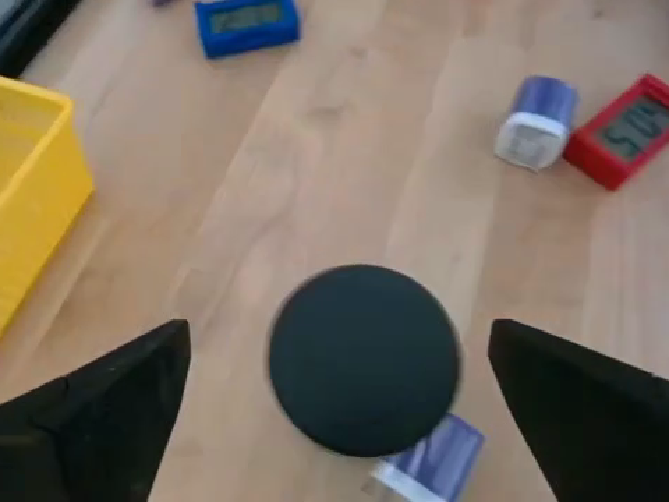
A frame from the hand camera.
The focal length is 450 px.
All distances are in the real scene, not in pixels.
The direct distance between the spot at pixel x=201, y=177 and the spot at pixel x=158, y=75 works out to 8.4 cm.
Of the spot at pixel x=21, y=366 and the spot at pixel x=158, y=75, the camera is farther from the spot at pixel x=158, y=75.
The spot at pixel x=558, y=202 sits 23.8 cm from the camera.
